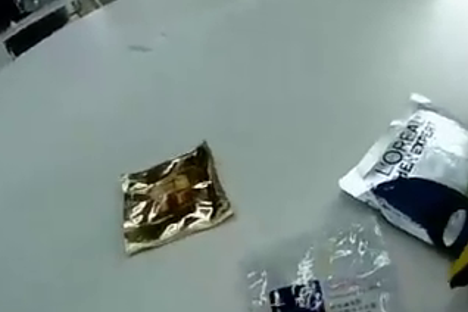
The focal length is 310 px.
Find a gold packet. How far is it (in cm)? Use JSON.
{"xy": [174, 199], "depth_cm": 18.1}
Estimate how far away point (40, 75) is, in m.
0.434
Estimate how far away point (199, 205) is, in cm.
17.5
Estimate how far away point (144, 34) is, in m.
0.420
